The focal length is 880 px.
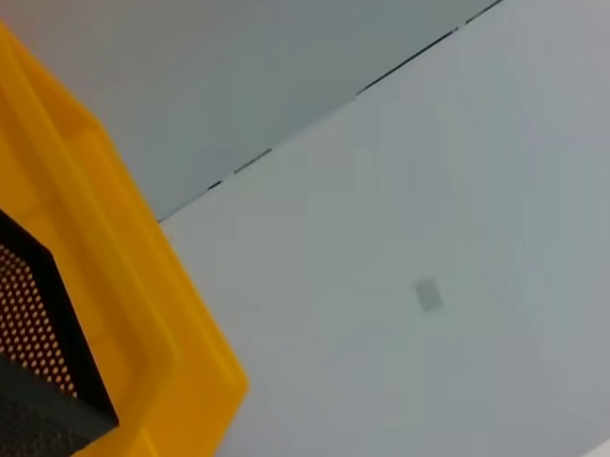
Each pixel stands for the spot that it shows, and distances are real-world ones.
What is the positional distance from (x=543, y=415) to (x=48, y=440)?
26.55 inches

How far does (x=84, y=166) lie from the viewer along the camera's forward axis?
1.639 feet

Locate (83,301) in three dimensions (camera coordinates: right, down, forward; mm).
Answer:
(-89, 29, 350)

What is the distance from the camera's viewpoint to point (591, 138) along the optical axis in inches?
33.50

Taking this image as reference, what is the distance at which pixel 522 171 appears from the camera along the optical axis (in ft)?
2.788

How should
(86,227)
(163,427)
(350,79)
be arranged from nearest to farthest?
(86,227)
(163,427)
(350,79)

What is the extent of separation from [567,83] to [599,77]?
3.0 cm

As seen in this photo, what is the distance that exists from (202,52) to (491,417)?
44.2 cm

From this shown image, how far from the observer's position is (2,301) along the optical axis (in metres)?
0.288

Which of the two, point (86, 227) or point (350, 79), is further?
point (350, 79)

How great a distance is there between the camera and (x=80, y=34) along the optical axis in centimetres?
53.6

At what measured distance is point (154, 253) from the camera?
48.2cm

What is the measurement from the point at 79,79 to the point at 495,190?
0.432m

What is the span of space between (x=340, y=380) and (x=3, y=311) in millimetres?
585

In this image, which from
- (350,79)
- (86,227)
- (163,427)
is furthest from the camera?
(350,79)

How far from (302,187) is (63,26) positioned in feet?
1.206

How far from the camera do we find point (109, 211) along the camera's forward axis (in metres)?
0.491

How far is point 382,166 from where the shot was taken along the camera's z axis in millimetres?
851

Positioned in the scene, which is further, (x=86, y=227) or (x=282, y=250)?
(x=282, y=250)

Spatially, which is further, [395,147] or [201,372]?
[395,147]

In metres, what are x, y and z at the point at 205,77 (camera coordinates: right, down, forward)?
(-0.075, -0.115, 0.666)

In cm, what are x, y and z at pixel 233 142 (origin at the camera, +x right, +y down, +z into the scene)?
(-6.4, -7.7, 79.0)

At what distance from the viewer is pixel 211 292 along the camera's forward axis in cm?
84.6
